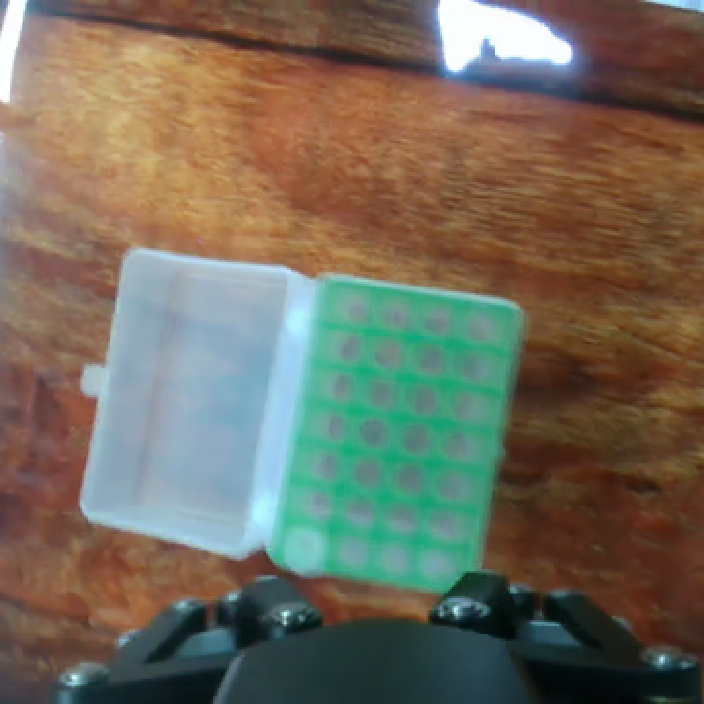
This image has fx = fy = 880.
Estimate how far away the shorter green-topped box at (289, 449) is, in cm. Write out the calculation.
Real size ≈ 11.5 cm
Edges: (274, 557), (315, 281)
Size in pixels = √((315 − 274)² + (557 − 281)²) = 279 px
Depth = focal length × real size ÷ size in pixels = 880 × 11.5 ÷ 279 = 36.3 cm
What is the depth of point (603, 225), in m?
0.500
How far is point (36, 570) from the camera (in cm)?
49.3
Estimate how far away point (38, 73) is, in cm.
49.4
